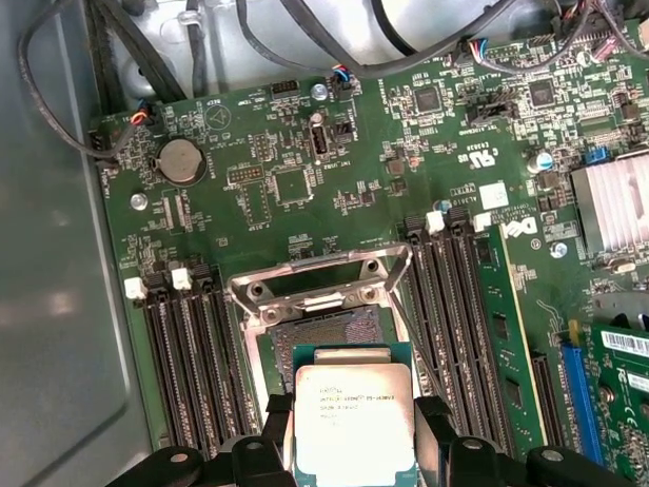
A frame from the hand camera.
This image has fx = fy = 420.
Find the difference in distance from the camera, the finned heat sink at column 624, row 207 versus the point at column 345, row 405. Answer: ~48 millimeters
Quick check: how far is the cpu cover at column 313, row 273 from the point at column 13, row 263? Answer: ~116 millimeters
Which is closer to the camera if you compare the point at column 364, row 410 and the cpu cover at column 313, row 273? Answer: The point at column 364, row 410
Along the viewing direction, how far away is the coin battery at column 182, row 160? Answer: ~194 millimeters
